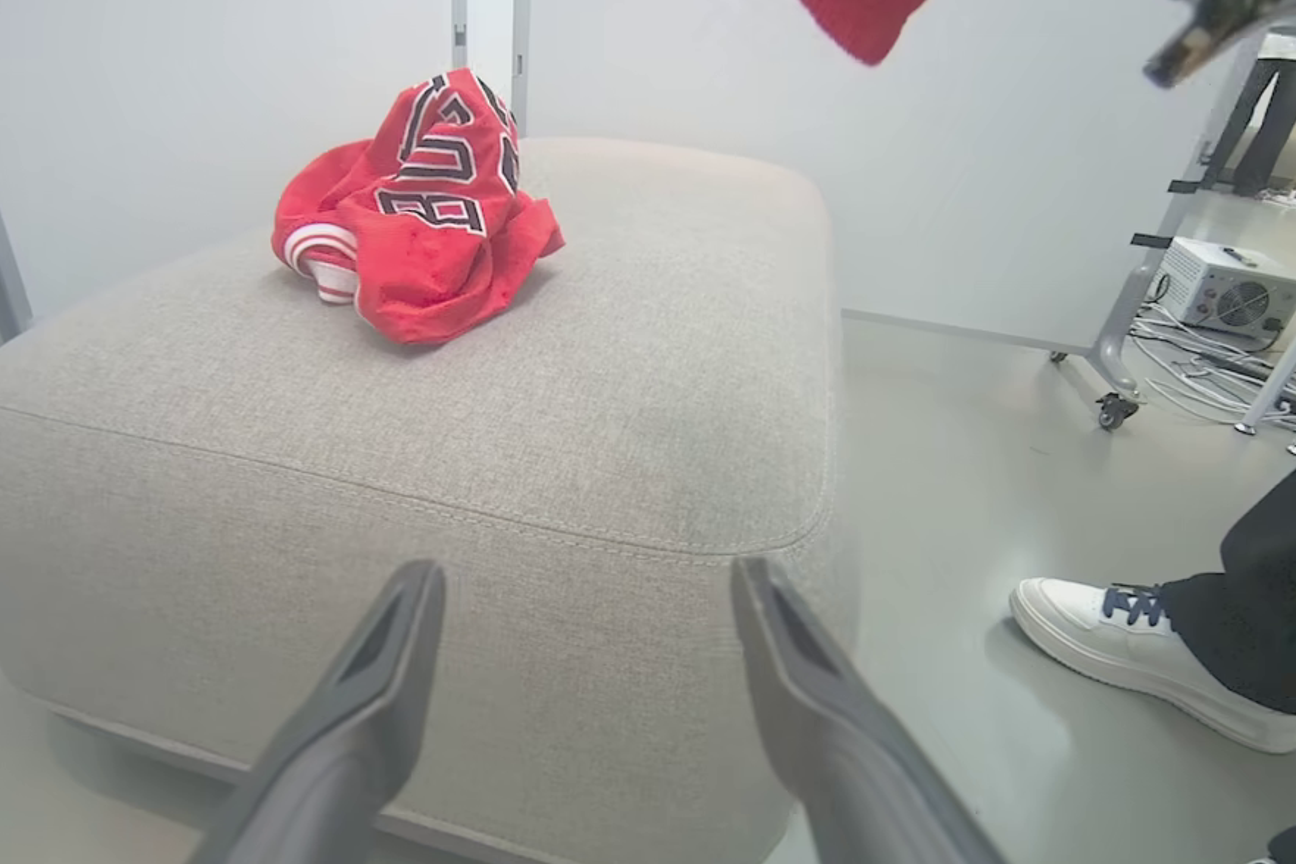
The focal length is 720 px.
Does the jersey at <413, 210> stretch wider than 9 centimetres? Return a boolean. true
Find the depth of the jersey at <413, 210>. About 38.6 centimetres from the camera.
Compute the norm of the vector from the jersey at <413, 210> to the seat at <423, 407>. About 11.8 centimetres, straight-line.
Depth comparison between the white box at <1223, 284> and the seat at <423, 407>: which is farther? That's the white box.
